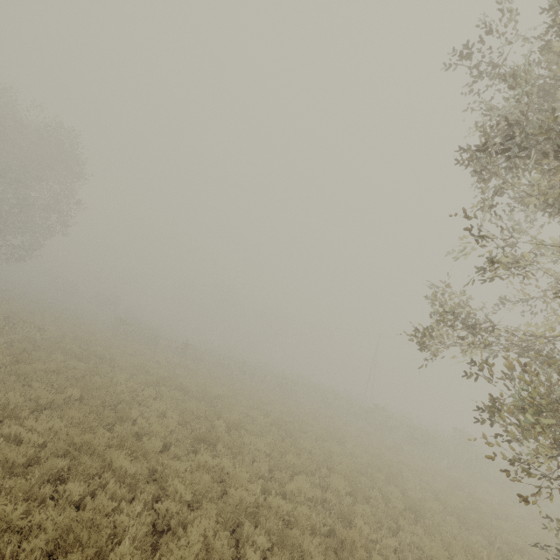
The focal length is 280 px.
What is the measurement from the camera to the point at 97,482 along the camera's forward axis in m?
5.62

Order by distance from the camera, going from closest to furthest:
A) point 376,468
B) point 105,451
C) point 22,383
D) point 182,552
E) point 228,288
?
1. point 182,552
2. point 105,451
3. point 22,383
4. point 376,468
5. point 228,288

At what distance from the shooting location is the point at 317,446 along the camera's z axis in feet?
42.0

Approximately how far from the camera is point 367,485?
1045 cm

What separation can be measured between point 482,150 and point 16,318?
77.8 feet

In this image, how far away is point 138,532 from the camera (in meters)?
4.61

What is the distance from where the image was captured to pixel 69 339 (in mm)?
16156

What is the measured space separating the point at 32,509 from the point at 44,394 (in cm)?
465

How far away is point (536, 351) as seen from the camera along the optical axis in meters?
6.08

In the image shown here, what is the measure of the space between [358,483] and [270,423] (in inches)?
189

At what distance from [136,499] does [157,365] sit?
12.8 meters

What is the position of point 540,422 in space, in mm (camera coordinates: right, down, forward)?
(3615, 1975, 3889)

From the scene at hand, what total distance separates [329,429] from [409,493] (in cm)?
747

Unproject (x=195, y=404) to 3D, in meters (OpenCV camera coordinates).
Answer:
(-3.64, 5.38, 12.07)

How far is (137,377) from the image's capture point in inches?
550

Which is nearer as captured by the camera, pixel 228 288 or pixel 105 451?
pixel 105 451

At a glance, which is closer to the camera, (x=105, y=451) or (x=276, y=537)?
(x=276, y=537)

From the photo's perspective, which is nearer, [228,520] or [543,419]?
[543,419]

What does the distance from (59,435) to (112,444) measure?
165 centimetres

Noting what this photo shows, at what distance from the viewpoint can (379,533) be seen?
287 inches

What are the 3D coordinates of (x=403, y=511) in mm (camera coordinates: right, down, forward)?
(4007, 7491, 9062)

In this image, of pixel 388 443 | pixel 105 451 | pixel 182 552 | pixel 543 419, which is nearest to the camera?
pixel 543 419
